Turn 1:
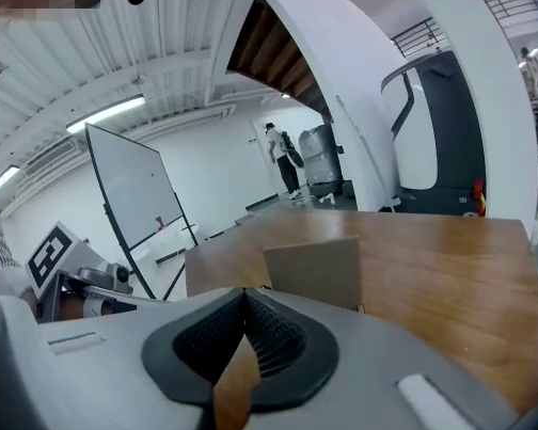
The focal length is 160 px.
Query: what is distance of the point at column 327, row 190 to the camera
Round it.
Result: 226 centimetres
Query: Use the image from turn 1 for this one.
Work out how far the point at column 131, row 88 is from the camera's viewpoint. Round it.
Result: 138 centimetres
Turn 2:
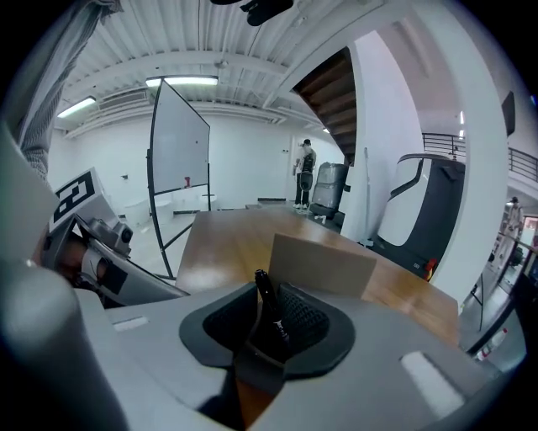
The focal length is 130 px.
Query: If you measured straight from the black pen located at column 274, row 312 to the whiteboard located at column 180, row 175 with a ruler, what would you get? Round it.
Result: 133 centimetres
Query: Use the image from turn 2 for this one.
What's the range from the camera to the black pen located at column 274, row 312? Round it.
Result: 9 centimetres
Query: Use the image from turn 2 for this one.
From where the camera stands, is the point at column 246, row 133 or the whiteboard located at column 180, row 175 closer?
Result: the whiteboard located at column 180, row 175
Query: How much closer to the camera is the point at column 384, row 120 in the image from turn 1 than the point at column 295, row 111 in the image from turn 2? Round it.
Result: 114 centimetres
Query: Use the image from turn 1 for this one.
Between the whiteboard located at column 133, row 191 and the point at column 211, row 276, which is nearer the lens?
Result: the point at column 211, row 276
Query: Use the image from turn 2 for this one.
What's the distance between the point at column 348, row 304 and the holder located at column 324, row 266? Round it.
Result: 3 centimetres
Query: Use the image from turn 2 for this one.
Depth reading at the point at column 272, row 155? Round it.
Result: 323 centimetres
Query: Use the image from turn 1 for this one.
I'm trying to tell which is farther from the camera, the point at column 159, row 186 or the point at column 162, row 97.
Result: the point at column 162, row 97
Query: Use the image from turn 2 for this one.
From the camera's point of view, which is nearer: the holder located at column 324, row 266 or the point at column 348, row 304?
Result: the point at column 348, row 304
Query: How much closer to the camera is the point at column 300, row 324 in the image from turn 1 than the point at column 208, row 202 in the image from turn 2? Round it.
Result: 181 centimetres
